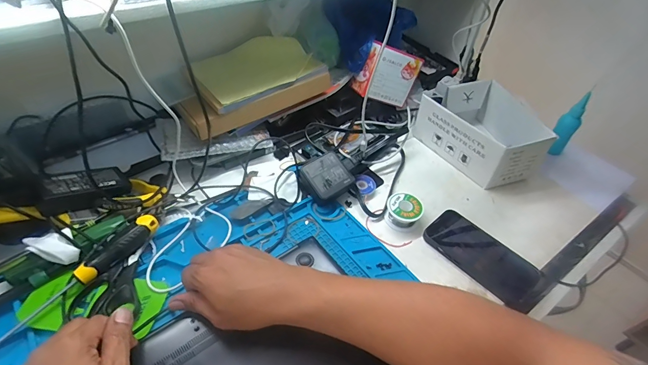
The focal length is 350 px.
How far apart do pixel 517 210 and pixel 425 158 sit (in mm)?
175

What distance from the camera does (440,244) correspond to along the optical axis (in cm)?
49.9

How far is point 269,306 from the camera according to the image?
1.126ft

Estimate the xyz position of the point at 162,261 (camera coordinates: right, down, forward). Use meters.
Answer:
(-0.211, 0.102, 0.454)

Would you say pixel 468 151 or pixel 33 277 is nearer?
pixel 33 277

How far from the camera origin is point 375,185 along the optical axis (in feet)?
1.875

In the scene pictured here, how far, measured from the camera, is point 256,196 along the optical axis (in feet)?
1.753

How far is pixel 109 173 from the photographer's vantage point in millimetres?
502

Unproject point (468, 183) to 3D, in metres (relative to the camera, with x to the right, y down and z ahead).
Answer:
(0.250, 0.001, 0.602)

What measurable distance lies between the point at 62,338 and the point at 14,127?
0.366 meters

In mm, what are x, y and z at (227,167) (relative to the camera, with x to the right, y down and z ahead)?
(-164, -25, 593)

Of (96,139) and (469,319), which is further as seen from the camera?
(96,139)

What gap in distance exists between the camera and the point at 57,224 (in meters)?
0.443

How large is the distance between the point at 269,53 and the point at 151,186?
298mm

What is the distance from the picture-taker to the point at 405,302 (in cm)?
33.8

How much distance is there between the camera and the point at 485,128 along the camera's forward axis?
0.698 metres

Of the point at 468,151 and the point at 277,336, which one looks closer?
the point at 277,336

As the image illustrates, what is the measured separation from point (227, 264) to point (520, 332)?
286 millimetres

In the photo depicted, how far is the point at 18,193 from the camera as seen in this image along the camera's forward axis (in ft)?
1.413

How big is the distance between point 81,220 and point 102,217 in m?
0.024

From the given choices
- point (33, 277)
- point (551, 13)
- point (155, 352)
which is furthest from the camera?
point (551, 13)

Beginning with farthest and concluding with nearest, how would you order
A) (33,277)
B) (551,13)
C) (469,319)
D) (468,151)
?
(551,13) > (468,151) > (33,277) > (469,319)

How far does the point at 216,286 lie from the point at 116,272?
0.164m
